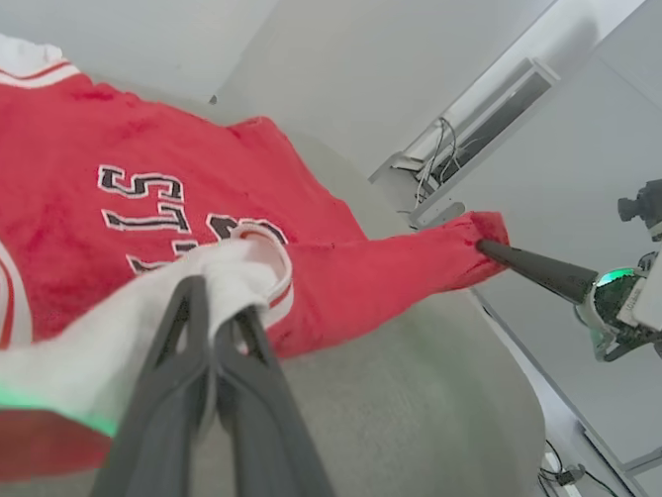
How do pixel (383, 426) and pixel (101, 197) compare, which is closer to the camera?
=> Pixel (101, 197)
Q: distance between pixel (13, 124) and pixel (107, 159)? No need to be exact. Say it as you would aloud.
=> Six centimetres
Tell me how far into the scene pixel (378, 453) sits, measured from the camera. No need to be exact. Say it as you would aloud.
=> Twenty-nine centimetres
